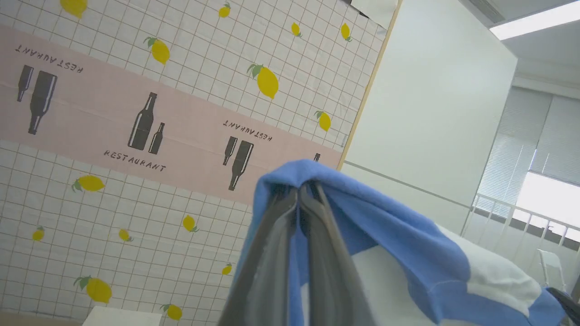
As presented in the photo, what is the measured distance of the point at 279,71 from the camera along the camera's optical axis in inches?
32.10

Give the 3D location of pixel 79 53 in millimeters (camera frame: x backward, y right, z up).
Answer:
(-643, -628, 306)

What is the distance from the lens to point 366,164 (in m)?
1.286

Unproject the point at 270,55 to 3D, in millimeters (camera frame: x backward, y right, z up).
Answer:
(-799, -65, 358)

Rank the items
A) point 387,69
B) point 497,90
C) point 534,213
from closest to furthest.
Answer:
1. point 387,69
2. point 497,90
3. point 534,213

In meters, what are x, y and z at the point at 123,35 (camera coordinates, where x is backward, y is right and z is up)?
(-0.668, -0.511, 0.368)

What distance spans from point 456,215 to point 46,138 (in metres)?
2.214

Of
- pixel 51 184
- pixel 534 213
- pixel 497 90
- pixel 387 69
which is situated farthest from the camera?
pixel 534 213

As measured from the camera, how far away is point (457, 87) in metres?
1.411

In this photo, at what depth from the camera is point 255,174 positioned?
0.828 meters

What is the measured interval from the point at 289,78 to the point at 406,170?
0.990 metres

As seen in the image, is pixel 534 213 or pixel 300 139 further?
pixel 534 213

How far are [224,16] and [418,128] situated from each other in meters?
1.229

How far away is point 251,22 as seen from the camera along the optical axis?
2.524 feet

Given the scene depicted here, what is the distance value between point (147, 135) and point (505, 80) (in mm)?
2059

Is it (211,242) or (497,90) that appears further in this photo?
(497,90)

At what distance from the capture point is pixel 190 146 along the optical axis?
2.487 feet

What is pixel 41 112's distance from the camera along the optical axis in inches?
24.92

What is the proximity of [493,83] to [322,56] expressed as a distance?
4.460 ft

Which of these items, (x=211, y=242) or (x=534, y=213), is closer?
(x=211, y=242)

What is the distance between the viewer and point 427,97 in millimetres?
1346

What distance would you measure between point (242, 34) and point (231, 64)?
111mm

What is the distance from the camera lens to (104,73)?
2.186 feet
